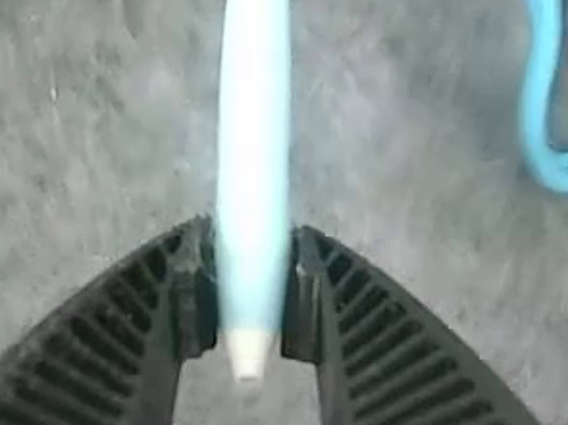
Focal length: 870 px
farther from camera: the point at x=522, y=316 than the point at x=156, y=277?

yes

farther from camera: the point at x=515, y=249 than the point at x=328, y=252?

yes

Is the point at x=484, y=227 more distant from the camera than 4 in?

yes

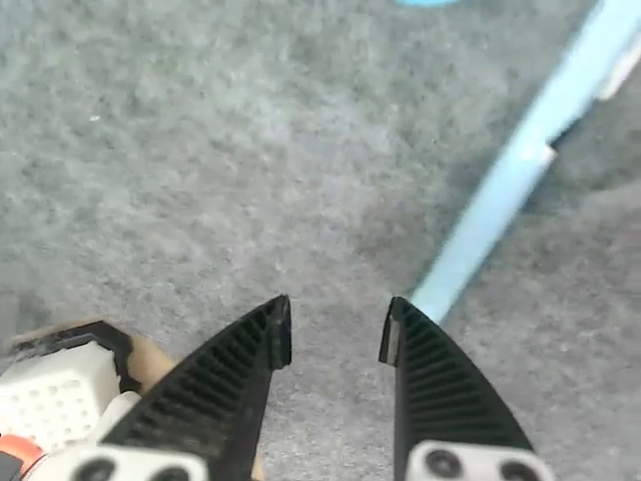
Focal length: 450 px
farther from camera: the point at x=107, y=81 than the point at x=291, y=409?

no

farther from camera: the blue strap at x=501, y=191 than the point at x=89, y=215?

no

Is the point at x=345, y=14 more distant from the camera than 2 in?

yes

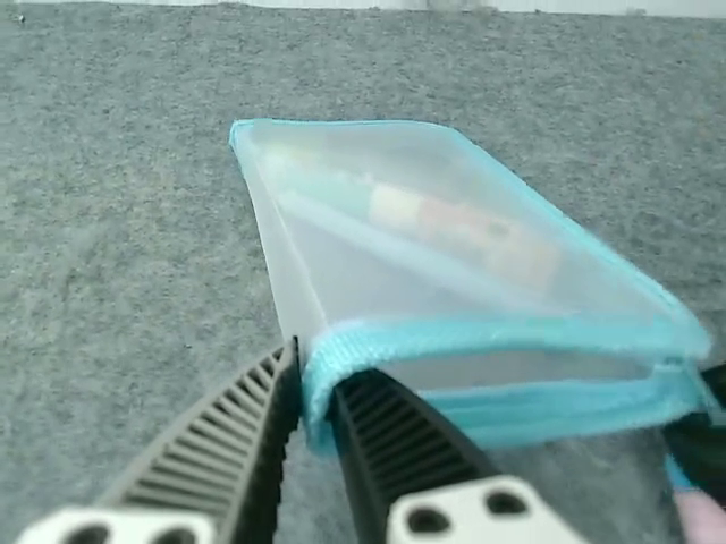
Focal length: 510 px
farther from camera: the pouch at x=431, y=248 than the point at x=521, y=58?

no

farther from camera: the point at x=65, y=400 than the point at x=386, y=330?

yes

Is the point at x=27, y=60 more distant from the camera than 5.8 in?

yes

